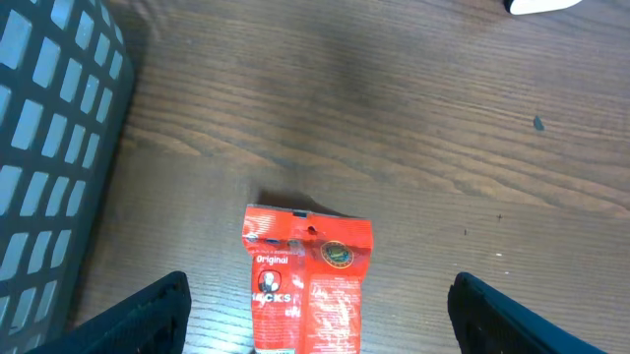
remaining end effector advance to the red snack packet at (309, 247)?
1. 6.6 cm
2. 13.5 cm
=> 2
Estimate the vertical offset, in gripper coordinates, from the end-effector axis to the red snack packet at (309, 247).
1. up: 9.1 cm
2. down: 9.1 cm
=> 2
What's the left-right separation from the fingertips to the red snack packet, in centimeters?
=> left: 0.6 cm
